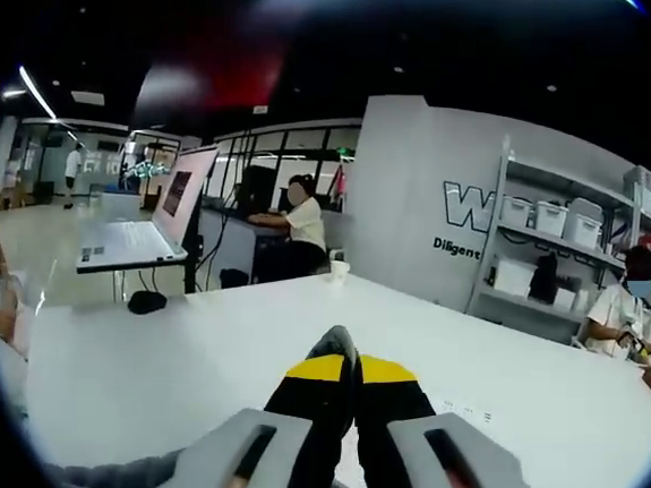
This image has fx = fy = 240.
Need to know if point x=488, y=116 is further from the camera than point x=255, y=291. Reply YES or NO.
YES

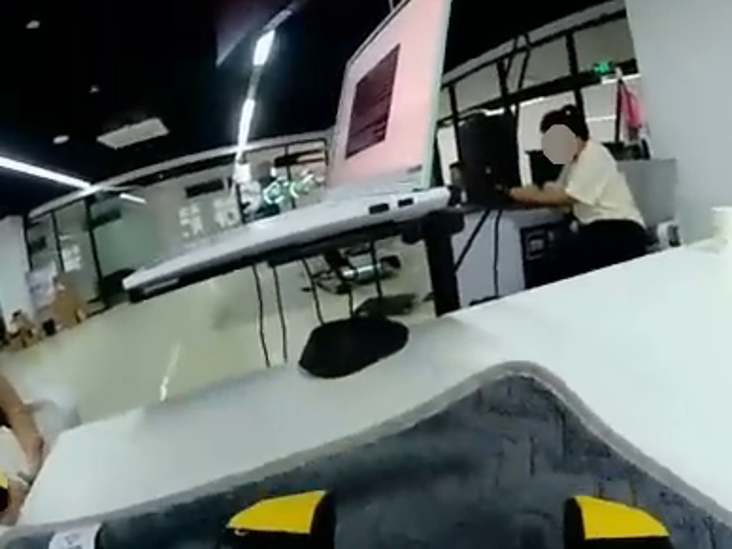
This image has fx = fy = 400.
Need to know if point x=672, y=146 is further from the camera than point x=429, y=200. Reply YES or NO.
YES

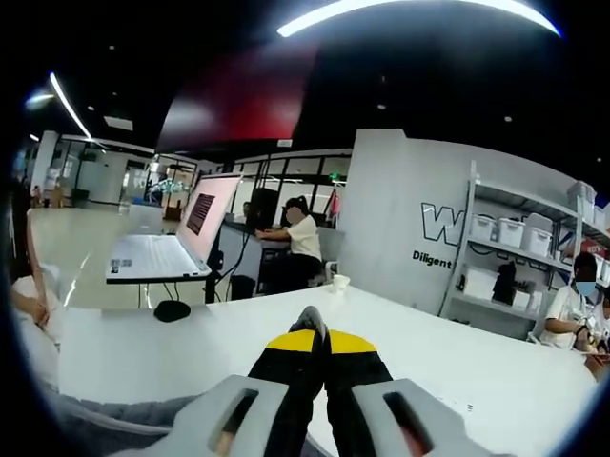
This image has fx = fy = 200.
Need to know if point x=179, y=327 is further from the camera than point x=340, y=70. Reply YES or NO.
NO

